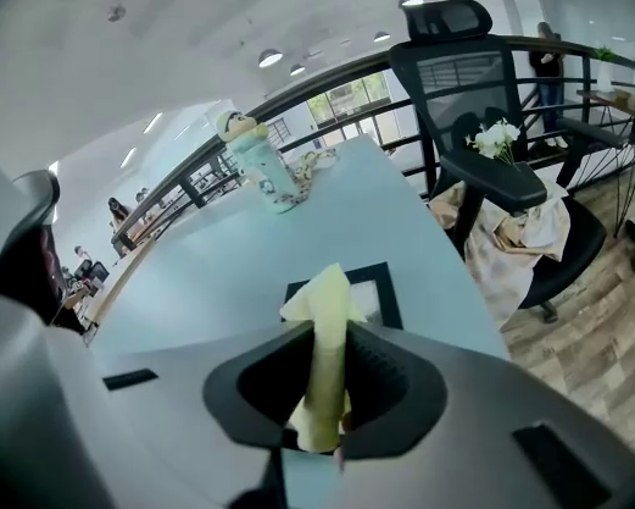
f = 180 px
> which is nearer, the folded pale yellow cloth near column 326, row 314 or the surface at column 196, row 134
Going with the folded pale yellow cloth near column 326, row 314.
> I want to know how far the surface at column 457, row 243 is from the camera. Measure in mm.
Roughly 455 millimetres.
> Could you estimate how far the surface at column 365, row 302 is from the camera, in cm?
Roughly 16.3 centimetres.
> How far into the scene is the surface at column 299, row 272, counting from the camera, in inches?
9.3 inches, roughly.
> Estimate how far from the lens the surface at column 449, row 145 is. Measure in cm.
It's roughly 44.3 centimetres from the lens.
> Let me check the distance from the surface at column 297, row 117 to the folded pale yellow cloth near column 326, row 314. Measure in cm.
About 700.5 centimetres apart.
